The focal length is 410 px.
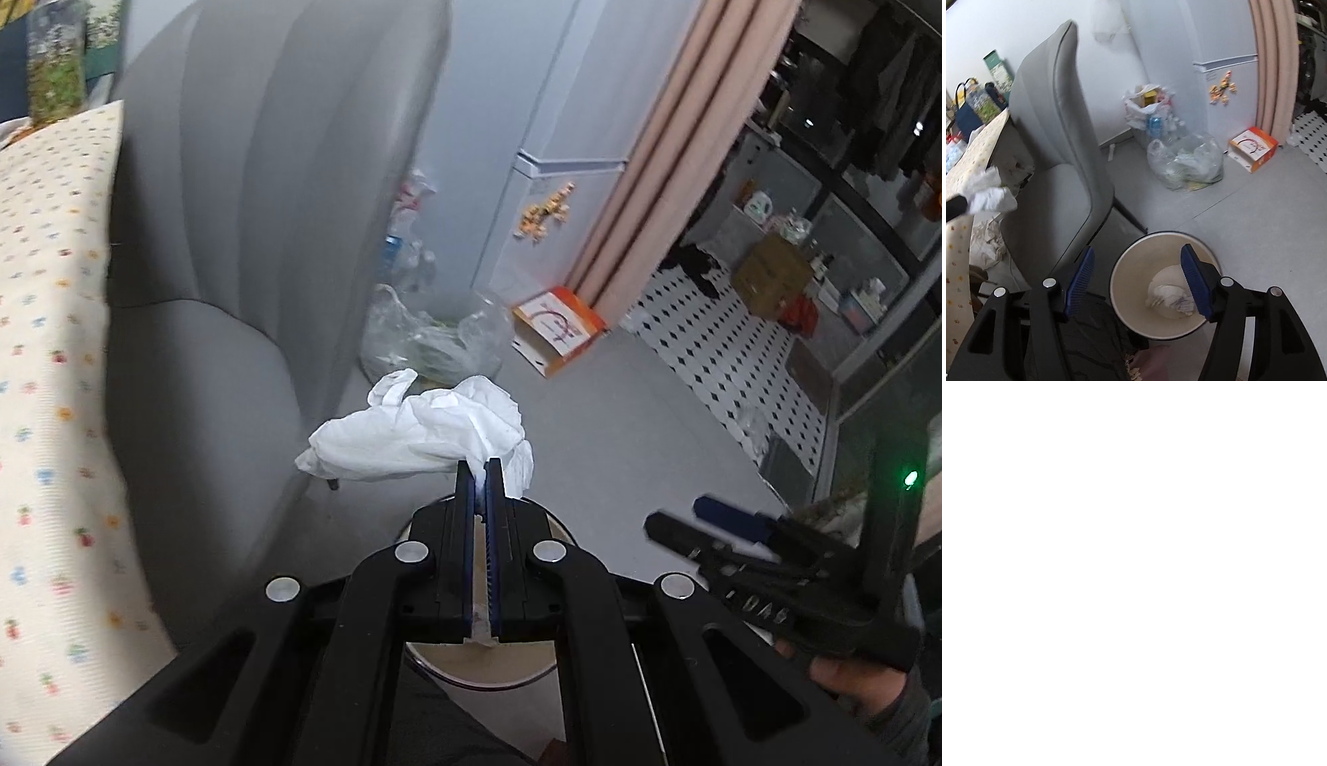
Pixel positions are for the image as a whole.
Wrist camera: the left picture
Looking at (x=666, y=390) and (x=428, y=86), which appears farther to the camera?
(x=666, y=390)

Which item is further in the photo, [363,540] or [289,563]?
[363,540]

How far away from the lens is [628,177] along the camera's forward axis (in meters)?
1.012

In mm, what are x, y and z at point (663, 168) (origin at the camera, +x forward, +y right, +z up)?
(927, 524, 578)

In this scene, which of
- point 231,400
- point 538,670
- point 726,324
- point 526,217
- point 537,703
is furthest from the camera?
point 726,324

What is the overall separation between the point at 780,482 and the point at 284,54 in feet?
5.936

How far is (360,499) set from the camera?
0.850 metres

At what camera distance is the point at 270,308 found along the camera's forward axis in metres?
0.474

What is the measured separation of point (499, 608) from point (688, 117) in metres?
1.175

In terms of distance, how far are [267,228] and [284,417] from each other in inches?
8.63

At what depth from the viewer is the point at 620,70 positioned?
0.651 metres

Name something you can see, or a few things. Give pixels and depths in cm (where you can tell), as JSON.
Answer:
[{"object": "bin", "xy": [475, 667]}, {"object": "dotted tablecloth", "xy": [11, 368]}, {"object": "crumpled white tissue", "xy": [420, 435], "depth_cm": 13.5}]

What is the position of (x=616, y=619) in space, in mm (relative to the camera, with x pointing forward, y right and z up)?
(59, 25, -41)

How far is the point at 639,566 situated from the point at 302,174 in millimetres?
1055

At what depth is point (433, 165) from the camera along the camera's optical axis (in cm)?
94.7

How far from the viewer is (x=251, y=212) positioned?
1.336ft

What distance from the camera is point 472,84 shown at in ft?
2.434

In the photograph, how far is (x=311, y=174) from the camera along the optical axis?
342mm
